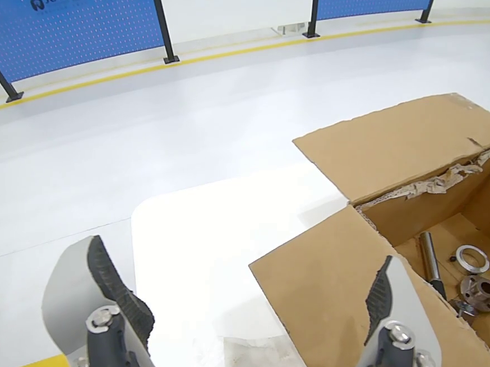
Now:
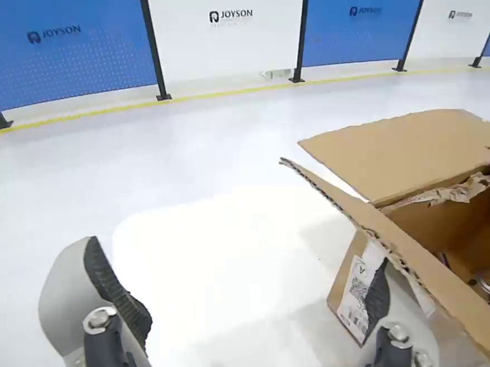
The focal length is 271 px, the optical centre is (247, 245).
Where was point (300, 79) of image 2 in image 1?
[315, 34]
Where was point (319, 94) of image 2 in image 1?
[335, 51]
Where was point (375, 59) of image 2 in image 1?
[397, 10]
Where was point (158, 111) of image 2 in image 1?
[168, 75]
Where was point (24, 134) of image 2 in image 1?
[36, 105]
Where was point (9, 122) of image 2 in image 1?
[19, 93]
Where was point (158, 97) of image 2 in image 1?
[165, 60]
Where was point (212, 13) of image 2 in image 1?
out of view
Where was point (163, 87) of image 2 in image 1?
[170, 49]
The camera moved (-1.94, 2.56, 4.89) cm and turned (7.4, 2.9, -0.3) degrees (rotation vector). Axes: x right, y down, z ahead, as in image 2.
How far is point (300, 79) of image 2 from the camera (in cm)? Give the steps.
In image 1: (315, 34)
Lens distortion: too large to triangulate
Depth ~ 281.1 cm
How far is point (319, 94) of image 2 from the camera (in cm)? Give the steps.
In image 1: (335, 51)
Lens distortion: too large to triangulate
Depth ~ 256.7 cm
